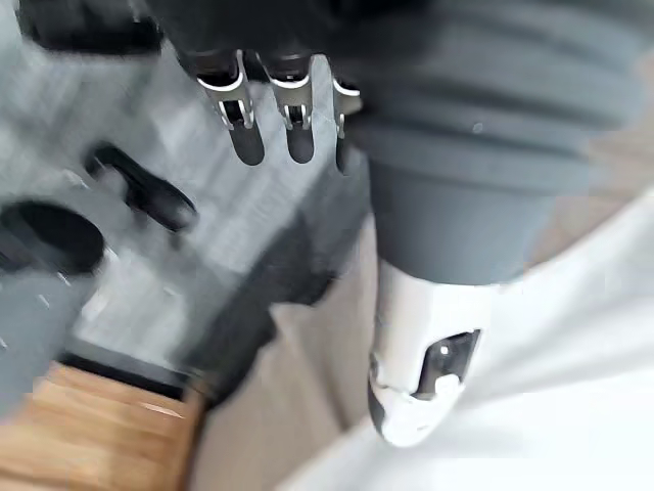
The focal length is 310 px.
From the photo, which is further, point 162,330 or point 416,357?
point 162,330

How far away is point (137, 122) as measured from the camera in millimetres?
537

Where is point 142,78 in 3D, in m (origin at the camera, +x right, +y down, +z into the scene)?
(-0.321, -0.293, 0.512)

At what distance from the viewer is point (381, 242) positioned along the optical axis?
0.076 meters

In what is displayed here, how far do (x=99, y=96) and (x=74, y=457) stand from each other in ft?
1.976

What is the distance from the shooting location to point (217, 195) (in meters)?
0.611

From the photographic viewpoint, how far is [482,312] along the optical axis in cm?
7.5

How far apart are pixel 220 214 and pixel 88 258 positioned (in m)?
0.368

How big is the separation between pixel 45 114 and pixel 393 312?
0.703 meters

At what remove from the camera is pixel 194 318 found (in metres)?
0.704

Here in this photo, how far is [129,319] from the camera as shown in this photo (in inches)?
26.74

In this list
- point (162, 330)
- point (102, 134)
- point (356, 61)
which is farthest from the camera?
point (162, 330)

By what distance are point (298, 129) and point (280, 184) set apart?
1.536 feet

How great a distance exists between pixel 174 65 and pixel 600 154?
59.5 cm

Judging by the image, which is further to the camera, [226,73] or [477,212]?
[226,73]

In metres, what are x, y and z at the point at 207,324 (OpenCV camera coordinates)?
(-0.296, 0.161, 0.714)

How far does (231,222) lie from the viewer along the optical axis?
0.637 m

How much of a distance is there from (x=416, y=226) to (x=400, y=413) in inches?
2.52

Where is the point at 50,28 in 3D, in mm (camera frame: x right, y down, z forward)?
(-327, -260, 346)

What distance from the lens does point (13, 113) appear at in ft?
1.637

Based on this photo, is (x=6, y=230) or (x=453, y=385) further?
(x=6, y=230)

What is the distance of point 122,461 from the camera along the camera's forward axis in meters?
0.544

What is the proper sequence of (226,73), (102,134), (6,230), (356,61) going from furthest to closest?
(102,134)
(6,230)
(226,73)
(356,61)
